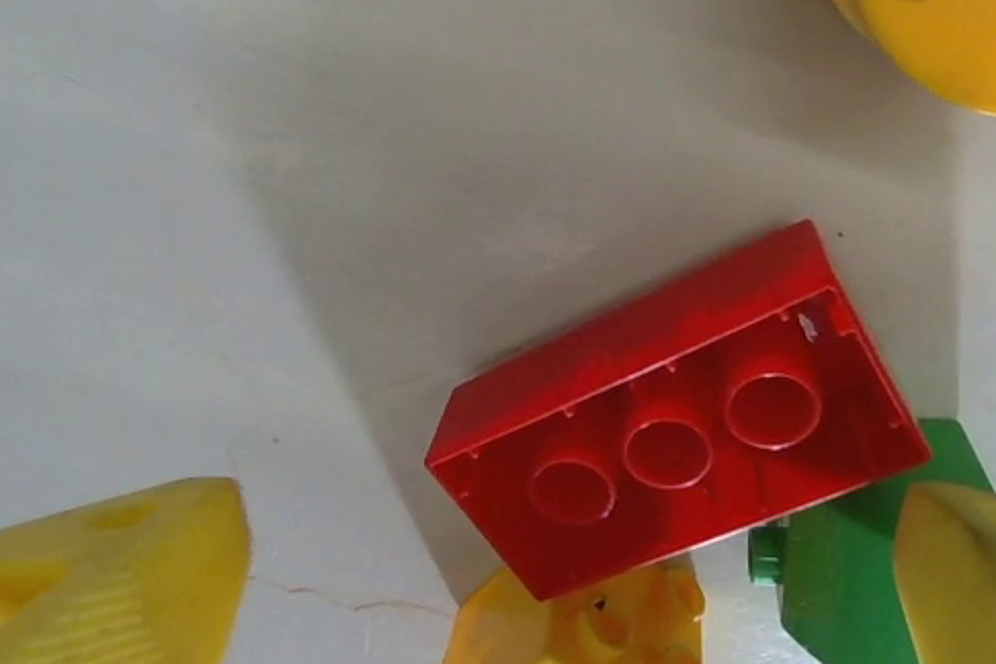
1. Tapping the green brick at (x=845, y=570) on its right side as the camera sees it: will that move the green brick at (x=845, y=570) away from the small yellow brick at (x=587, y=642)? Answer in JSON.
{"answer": "no"}
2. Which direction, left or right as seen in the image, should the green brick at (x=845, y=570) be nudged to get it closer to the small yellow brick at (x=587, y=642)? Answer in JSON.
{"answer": "left"}
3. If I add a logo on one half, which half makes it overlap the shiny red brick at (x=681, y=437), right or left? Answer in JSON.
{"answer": "right"}
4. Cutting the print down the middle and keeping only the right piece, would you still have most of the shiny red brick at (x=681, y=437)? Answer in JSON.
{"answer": "yes"}
